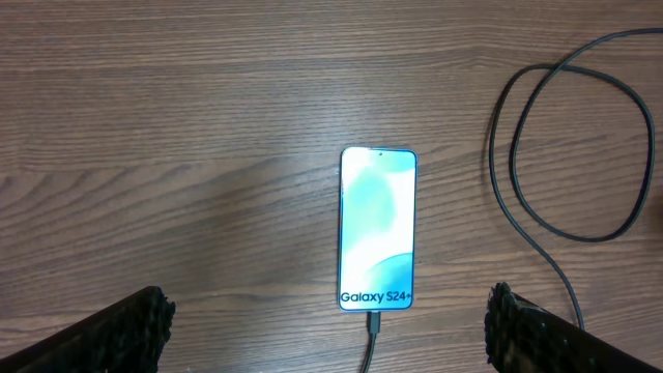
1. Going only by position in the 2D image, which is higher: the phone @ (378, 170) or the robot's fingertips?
The phone @ (378, 170) is higher in the 2D image.
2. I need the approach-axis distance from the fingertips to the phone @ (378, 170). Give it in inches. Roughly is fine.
It's 9 inches.
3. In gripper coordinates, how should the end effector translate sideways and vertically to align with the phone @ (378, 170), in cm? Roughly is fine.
Shift 5 centimeters right and 6 centimeters down.
